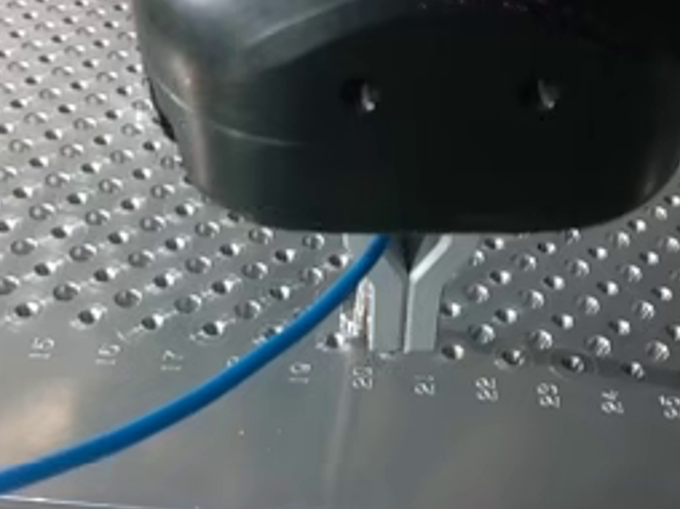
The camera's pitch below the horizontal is 41 deg.
